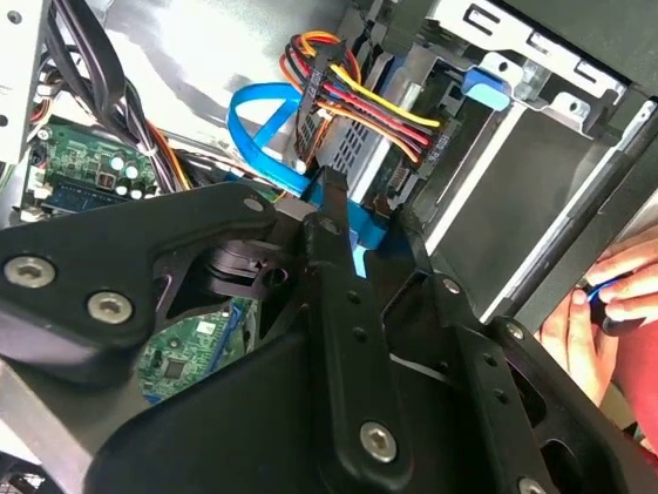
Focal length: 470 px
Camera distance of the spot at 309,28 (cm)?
28.9 centimeters.
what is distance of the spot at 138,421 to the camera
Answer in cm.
6.3 centimeters.
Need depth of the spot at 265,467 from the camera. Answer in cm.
6.3 centimeters.
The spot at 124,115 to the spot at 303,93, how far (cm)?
10.7 centimeters.
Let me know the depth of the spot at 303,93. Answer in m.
0.166 meters.
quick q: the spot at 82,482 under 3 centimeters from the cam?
Nope.
